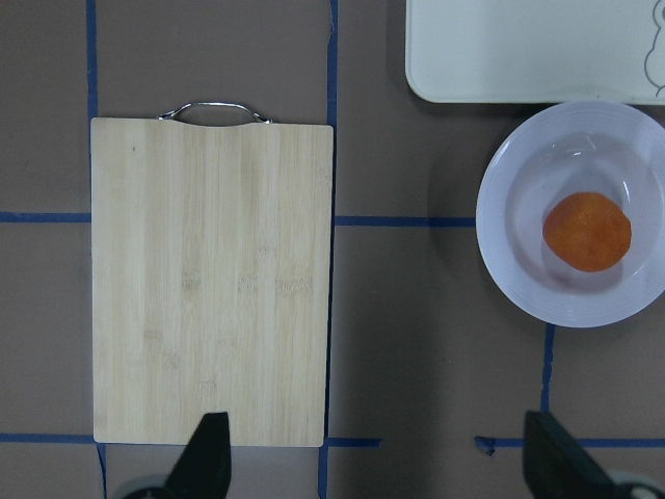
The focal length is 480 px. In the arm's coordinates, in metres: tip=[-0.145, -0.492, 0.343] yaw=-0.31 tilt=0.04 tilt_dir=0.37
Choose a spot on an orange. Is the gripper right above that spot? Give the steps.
Orange: pixel (587, 233)
Going straight down, the gripper lands at: (340, 276)
Offset right in the image ≈ 0.226 m
Offset up in the image ≈ 0.044 m
Image right, in the arm's axes = (cos(yaw), sin(yaw)) = (cos(-0.31), sin(-0.31)) = (0.952, -0.305)
Image up, in the arm's axes = (-sin(yaw), cos(yaw)) = (0.305, 0.952)
Move = offset right × image right + offset up × image up = 0.226 × (0.952, -0.305) + 0.044 × (0.305, 0.952) = (0.229, -0.027) m
New position = tip + move = (-0.145, -0.492) + (0.229, -0.027) = (0.084, -0.519) m
Length of the move = √(0.229² + (-0.027)²) = 0.231 m
Lined up (within 0.02 m)? 0.231 ≥ 0.02, so no
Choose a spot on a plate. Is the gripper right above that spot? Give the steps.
Plate: pixel (596, 146)
Going straight down, the gripper lands at: (340, 276)
Offset right in the image ≈ 0.259 m
Offset up in the image ≈ 0.129 m
Image right, in the arm's axes = (cos(yaw), sin(yaw)) = (cos(-0.31), sin(-0.31)) = (0.952, -0.305)
Image up, in the arm's axes = (-sin(yaw), cos(yaw)) = (0.305, 0.952)
Move = offset right × image right + offset up × image up = 0.259 × (0.952, -0.305) + 0.129 × (0.305, 0.952) = (0.286, 0.044) m
New position = tip + move = (-0.145, -0.492) + (0.286, 0.044) = (0.141, -0.448) m
Length of the move = √(0.286² + 0.044²) = 0.289 m
Lined up (within 0.02 m)? 0.289 ≥ 0.02, so no
